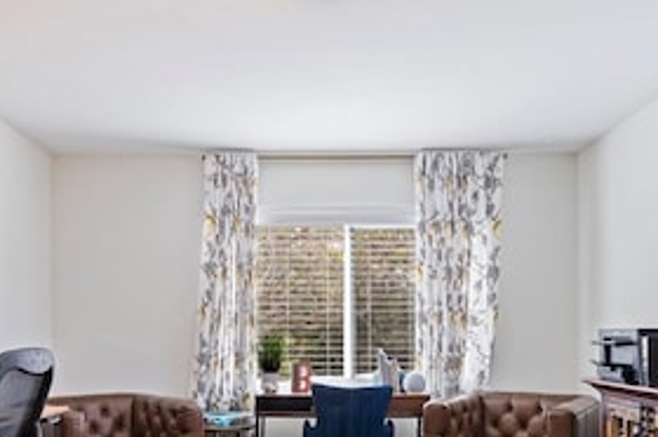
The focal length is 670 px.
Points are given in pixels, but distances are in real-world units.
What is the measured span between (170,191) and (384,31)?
8.62 feet

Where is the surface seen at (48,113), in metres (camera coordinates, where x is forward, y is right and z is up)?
(4.30, -1.76, 0.63)

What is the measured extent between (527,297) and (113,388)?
130 inches

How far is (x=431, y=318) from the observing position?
16.5ft

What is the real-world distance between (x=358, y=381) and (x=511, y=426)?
3.97 feet

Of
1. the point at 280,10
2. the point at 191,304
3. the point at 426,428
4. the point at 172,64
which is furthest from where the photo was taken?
the point at 191,304

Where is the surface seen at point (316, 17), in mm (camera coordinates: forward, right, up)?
(3045, -60, 834)

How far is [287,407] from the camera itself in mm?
4611

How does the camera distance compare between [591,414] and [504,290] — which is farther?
[504,290]

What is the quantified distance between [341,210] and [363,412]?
5.65 ft

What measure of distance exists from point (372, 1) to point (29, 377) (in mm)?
2047

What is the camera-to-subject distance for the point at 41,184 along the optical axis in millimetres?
5023

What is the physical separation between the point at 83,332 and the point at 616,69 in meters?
4.03

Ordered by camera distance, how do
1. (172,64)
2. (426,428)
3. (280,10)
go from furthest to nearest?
1. (426,428)
2. (172,64)
3. (280,10)

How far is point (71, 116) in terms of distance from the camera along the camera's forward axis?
4.35m

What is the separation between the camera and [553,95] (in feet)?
13.4

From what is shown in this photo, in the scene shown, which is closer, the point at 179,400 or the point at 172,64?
the point at 172,64

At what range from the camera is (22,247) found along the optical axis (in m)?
4.61

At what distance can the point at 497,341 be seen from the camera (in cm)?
513

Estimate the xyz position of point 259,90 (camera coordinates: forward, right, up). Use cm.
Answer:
(392, -39, 69)

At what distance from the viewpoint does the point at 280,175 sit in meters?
5.36

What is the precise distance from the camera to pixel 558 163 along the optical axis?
17.5 feet

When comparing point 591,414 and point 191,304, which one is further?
point 191,304
